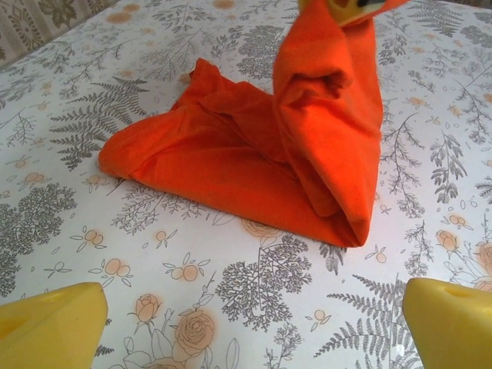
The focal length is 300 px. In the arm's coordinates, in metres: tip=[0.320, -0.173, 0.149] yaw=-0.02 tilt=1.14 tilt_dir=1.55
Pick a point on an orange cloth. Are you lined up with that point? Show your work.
Orange cloth: at (257, 169)
Going straight down, the gripper lands at: (251, 364)
Error right in the picture ≈ 0.006 m
Error up in the picture ≈ 0.155 m
Picture right, in the arm's axes = (cos(yaw), sin(yaw)) = (cos(-0.02), sin(-0.02)) = (1.000, -0.020)
Picture up, in the arm's axes = (-sin(yaw), cos(yaw)) = (0.020, 1.000)
Move = error right × picture right + error up × picture up = 0.006 × (1.000, -0.020) + 0.155 × (0.020, 1.000) = (0.009, 0.155) m
Goal = tip + move = (0.320, -0.173) + (0.009, 0.155) = (0.329, -0.018) m
Distance to move = √(0.009² + 0.155²) = 0.155 m
Lined up (within 0.02 m)? 0.155 ≥ 0.02, so no
